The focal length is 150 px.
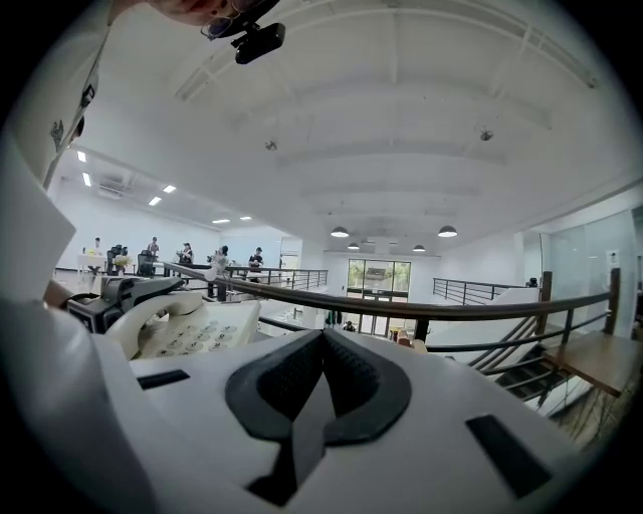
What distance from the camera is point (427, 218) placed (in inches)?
202.24

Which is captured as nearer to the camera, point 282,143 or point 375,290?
point 282,143

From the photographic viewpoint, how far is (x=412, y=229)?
6.315 m

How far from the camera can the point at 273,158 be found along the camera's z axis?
3.384 meters

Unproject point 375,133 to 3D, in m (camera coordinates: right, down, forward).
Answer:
(1.036, -2.414, 2.419)

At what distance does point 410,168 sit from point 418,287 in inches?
235.94

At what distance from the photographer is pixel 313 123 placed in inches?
93.52

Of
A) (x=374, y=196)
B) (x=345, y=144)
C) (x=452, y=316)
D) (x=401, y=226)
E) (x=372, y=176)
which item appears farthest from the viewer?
(x=401, y=226)

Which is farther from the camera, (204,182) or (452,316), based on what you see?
(204,182)

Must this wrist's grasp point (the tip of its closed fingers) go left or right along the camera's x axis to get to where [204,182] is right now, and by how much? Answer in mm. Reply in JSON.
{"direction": "left", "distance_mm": 2312}

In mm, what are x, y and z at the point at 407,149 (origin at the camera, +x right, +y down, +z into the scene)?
(1832, -2306, 2632)

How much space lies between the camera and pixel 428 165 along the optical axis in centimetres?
288.4

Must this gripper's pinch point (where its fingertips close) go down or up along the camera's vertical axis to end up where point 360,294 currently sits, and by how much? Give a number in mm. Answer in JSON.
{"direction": "down", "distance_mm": 2150}

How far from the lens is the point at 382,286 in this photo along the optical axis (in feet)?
26.011

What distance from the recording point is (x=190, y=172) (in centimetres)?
206.1

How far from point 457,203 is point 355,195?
3.445 meters

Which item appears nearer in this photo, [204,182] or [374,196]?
[204,182]

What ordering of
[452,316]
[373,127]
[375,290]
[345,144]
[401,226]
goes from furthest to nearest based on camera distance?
[375,290] → [401,226] → [345,144] → [373,127] → [452,316]

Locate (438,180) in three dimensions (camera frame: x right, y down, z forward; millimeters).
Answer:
(3146, -2053, 3282)

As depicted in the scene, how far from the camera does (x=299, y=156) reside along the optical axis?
10.956 ft

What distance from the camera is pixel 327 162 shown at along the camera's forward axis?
3433mm

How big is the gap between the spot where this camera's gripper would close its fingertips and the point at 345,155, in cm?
390.2

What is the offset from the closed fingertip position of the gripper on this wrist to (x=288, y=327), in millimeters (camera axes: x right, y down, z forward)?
(-205, 402, 788)

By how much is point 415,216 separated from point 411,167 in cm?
238.4

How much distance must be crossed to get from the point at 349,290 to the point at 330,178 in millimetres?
6265

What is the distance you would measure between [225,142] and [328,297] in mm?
3584

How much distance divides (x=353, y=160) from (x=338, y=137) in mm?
747
